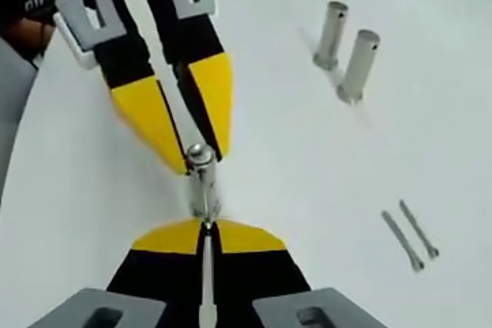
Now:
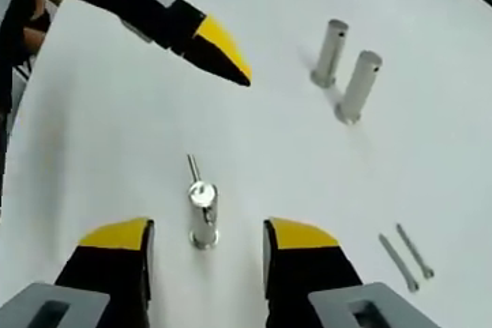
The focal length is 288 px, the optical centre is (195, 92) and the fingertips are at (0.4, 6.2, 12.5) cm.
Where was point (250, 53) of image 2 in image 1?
[254, 38]
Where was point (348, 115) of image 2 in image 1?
[350, 94]
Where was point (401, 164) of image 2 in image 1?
[402, 142]
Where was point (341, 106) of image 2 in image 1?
[343, 86]
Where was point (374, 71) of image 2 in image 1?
[372, 49]
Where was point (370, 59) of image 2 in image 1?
[368, 37]
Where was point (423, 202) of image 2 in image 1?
[425, 180]
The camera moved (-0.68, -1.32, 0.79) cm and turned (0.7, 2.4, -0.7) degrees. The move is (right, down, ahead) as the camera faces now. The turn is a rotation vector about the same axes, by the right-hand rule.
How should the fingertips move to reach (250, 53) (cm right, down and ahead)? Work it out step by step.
In image 1: (254, 38)
Lens distortion: too large to triangulate
Depth ≈ 30.7 cm
Right of the camera = (x − centre x) × depth ÷ focal length = (250 − 195) × 30.7 ÷ 288 = 5.9 cm
Down from the camera = (y − centre y) × depth ÷ focal length = (53 − 92) × 30.7 ÷ 288 = -4.2 cm
From the fingertips = (right, down, depth) − fingertips = (5.9, -4.2, 30.7) − (0.4, 6.2, 12.5) = (5.5, -10.4, 18.2) cm
If I closed now, would that point be between the fingertips? no
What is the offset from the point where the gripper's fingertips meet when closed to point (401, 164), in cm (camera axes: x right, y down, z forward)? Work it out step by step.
In image 1: (402, 142)
Lens distortion: too large to triangulate
Depth ≈ 19.1 cm
Right of the camera ≈ 17.2 cm
Down from the camera ≈ 6.0 cm
From the fingertips = (right, down, depth) − fingertips = (17.2, 6.0, 19.1) − (0.4, 6.2, 12.5) = (16.8, -0.2, 6.6) cm
If I closed now, would that point be between the fingertips? no
